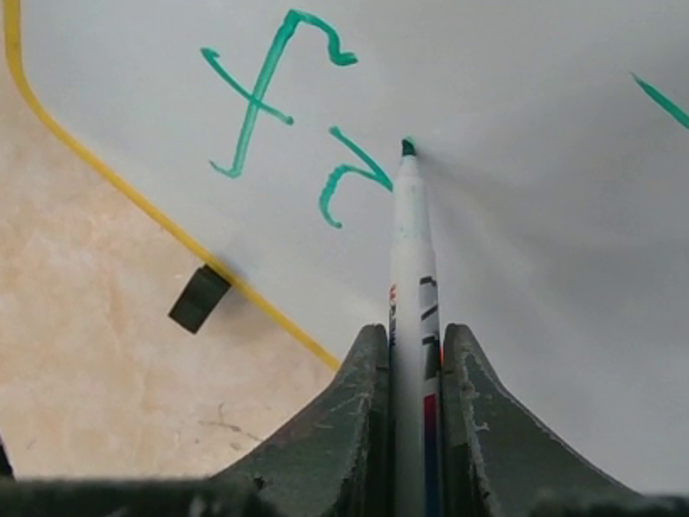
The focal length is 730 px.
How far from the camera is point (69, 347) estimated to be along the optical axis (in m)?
0.321

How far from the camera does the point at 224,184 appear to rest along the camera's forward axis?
243mm

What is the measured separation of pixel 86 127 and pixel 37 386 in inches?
4.67

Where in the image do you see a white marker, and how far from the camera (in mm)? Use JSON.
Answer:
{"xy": [410, 251], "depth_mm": 153}

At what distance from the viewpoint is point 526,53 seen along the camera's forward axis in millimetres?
143

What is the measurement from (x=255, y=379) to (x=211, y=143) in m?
0.118

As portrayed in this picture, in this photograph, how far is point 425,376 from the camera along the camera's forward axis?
10.6cm

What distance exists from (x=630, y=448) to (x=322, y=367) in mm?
136

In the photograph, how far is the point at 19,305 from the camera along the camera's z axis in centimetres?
32.1

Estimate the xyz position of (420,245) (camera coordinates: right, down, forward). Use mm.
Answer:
(17, -3, 154)

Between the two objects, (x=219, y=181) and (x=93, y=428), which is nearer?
(x=219, y=181)

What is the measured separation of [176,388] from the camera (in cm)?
31.7

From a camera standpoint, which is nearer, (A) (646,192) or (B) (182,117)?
(A) (646,192)

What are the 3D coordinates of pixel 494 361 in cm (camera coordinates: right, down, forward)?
(4.7, 3.1, 22.1)

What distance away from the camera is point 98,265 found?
1.033 feet

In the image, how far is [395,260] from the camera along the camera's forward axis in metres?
0.153

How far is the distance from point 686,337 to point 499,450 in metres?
0.110

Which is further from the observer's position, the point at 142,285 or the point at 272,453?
the point at 142,285
